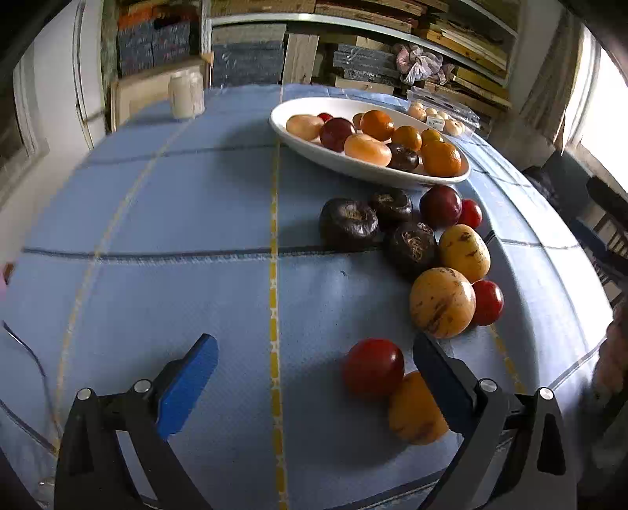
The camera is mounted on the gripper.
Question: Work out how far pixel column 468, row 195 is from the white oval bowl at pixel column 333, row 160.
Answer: Roughly 7.6 inches

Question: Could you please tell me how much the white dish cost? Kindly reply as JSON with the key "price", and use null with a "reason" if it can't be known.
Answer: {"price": null, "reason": "The photo doesn't show what the dish cost."}

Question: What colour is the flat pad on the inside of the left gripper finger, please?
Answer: The pad on the left gripper finger is blue.

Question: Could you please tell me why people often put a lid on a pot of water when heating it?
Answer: A lid keeps heat and steam in, so the water boils sooner.

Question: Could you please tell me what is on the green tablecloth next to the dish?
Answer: The tablecloth is blue; fruit-like items are there.

